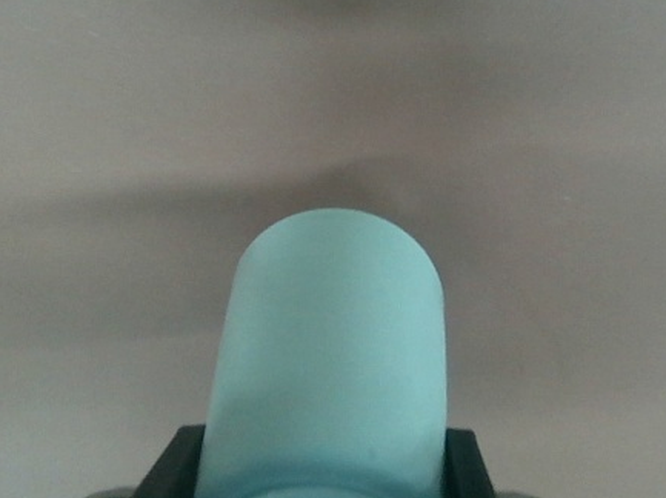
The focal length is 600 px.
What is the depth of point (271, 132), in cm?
23.1
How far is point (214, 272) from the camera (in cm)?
26.6
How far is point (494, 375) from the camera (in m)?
0.298
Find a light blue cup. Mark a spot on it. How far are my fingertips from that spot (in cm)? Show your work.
Where the fingertips would meet: pixel (330, 457), depth ≈ 16.4 cm
Light blue cup: pixel (320, 484), depth ≈ 11.9 cm
Forward = object depth - fingertip depth = 11.9 - 16.4 = -4.5 cm
Right of the fingertips ≈ 0.1 cm
Down from the fingertips ≈ -1.1 cm
Total distance = √(forward² + right² + down²) = √((-4.5)² + 0.1² + (-1.1)²) = 4.6 cm
